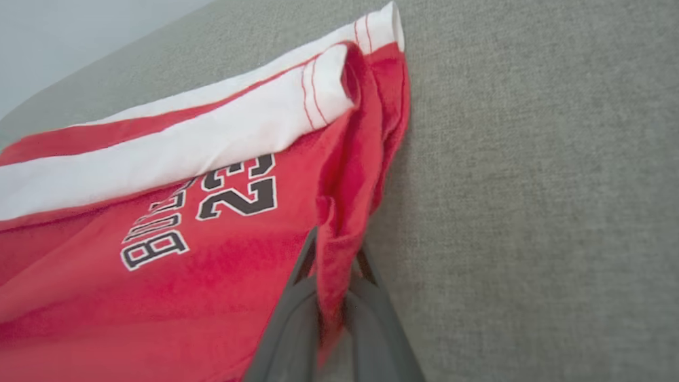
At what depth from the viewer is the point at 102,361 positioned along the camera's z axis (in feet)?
0.40

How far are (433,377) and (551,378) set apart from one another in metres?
0.03

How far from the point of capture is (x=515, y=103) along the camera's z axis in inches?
4.47

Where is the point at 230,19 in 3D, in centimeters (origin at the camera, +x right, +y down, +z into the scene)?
(-7.5, -11.9, 23.2)

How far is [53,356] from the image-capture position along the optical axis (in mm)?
131

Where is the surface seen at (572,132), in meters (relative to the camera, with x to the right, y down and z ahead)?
(0.073, -0.018, 0.102)

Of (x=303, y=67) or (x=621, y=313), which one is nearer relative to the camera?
(x=621, y=313)

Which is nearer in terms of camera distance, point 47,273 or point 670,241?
point 670,241

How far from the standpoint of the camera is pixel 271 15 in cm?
20.7

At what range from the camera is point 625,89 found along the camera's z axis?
0.10m

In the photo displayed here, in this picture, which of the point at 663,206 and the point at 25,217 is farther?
the point at 25,217

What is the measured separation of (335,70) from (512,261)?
83 millimetres

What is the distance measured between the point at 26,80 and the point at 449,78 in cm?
84.3

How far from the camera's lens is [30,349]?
0.454ft

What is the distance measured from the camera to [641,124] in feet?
0.31

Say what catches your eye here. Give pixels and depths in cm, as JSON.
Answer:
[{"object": "shorts", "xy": [116, 281], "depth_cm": 12.5}]

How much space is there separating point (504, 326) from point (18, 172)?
0.726 ft

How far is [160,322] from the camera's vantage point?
122 mm
